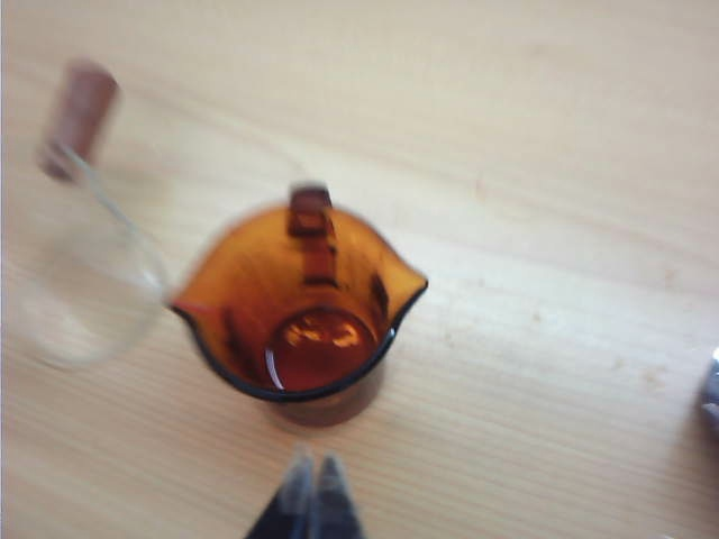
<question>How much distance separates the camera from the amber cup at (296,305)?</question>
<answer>Looks like 19.9 centimetres.</answer>
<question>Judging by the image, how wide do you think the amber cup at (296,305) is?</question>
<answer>About 5.8 centimetres across.</answer>
